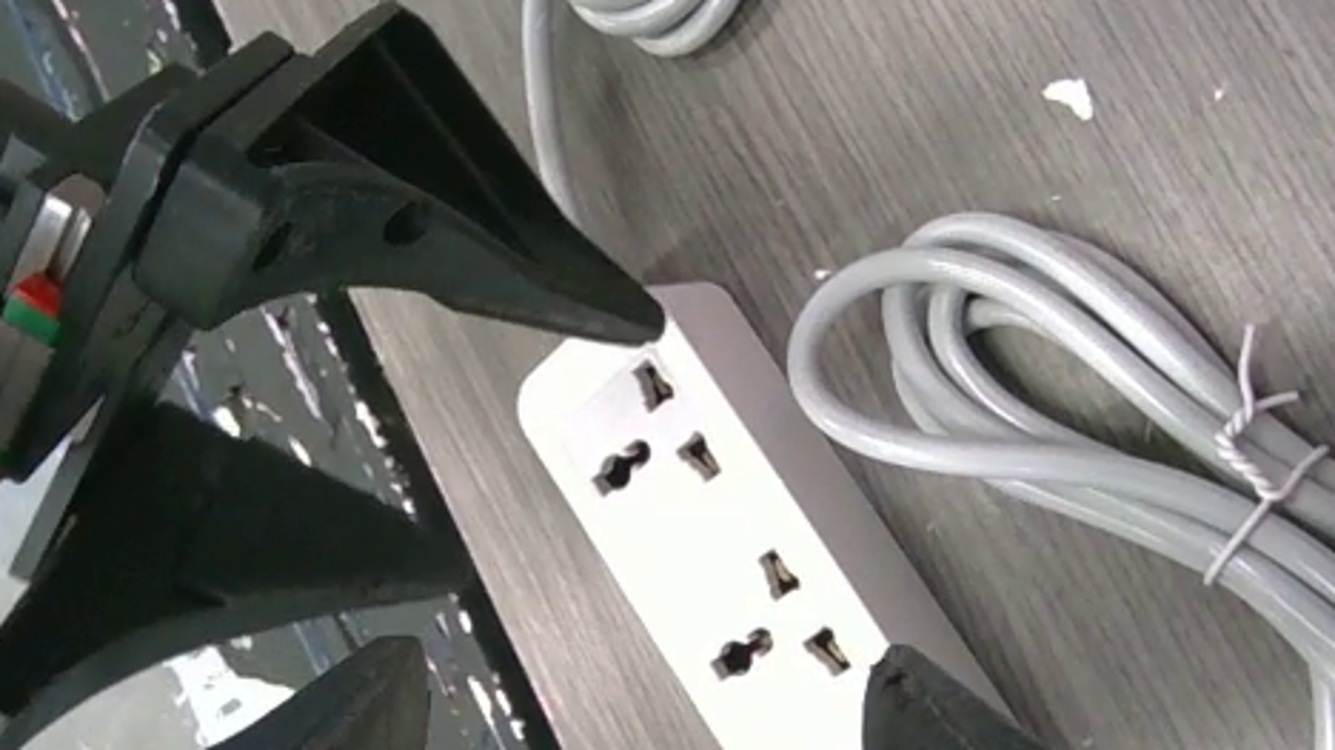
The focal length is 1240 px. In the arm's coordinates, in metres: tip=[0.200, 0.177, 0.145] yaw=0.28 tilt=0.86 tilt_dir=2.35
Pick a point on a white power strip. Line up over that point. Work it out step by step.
White power strip: at (771, 588)
Where the gripper would land: (956, 522)
Offset right in the picture ~ -0.031 m
Offset up in the picture ~ -0.013 m
Picture right, in the arm's axes = (cos(yaw), sin(yaw)) = (cos(0.28), sin(0.28)) = (0.961, 0.276)
Picture up, in the arm's axes = (-sin(yaw), cos(yaw)) = (-0.276, 0.961)
Move = offset right * picture right + offset up * picture up = -0.031 * (0.961, 0.276) + (-0.013) * (-0.276, 0.961) = (-0.026, -0.021) m
Target = tip + move = (0.200, 0.177) + (-0.026, -0.021) = (0.174, 0.156) m
Distance to move = sqrt((-0.026)**2 + (-0.021)**2) = 0.033 m
Lined up to begin with (within 0.02 m)? 0.033 >= 0.02, so no
